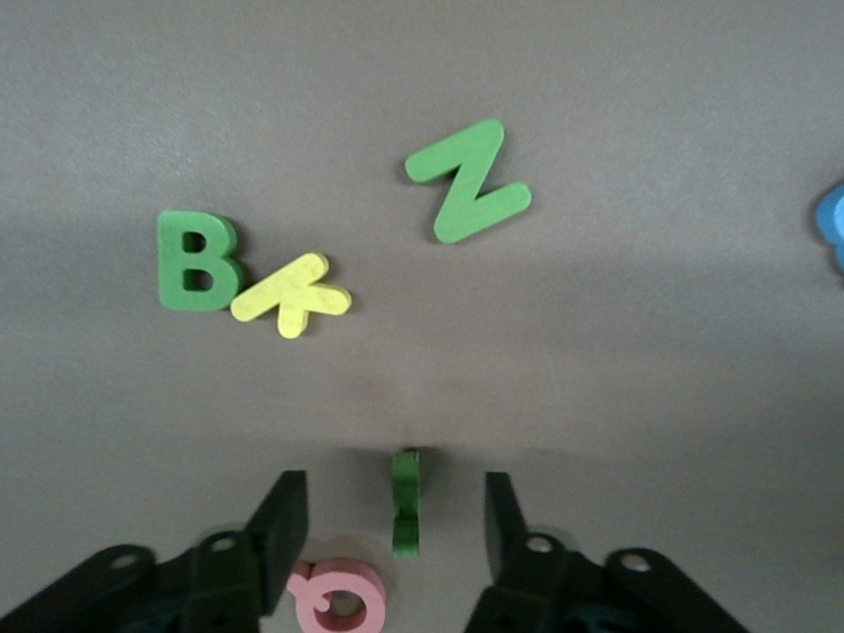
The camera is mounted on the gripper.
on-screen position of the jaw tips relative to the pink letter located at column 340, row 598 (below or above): above
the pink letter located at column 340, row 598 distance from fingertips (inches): 2.0
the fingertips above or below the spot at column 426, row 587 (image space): above
